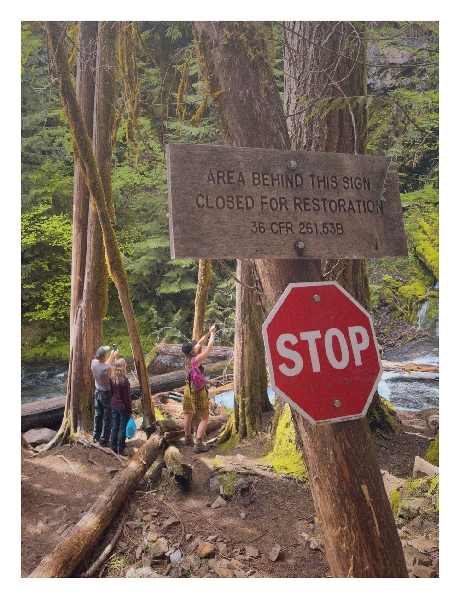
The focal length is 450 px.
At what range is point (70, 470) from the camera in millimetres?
4613

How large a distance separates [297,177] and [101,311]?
454 centimetres

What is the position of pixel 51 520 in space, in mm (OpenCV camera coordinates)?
(-1480, 1833, 3744)

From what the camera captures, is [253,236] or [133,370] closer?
[253,236]

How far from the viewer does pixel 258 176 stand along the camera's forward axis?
1.45m

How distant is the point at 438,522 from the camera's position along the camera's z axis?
303 centimetres

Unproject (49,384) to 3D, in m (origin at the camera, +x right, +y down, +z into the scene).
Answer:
(-2.57, 1.21, 6.43)

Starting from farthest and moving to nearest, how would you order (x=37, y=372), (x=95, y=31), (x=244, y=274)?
(x=37, y=372) > (x=95, y=31) > (x=244, y=274)

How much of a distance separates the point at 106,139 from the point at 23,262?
253 cm

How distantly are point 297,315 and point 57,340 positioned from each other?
6.00 meters

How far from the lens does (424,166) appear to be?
6.52 meters

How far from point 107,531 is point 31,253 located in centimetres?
484

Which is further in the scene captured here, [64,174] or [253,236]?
[64,174]

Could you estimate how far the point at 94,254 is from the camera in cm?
558

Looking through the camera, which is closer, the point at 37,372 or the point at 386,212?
the point at 386,212

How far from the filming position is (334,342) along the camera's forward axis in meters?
1.50

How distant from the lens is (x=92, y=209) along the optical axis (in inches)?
215

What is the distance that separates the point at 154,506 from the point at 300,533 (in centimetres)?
125

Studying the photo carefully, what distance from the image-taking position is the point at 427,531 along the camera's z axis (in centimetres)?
295

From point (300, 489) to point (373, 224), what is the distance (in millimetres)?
2698

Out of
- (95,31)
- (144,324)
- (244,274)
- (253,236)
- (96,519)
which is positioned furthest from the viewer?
(144,324)

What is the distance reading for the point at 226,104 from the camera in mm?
2031

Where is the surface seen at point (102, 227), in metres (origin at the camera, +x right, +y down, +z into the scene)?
(-1.42, -0.80, 5.06)
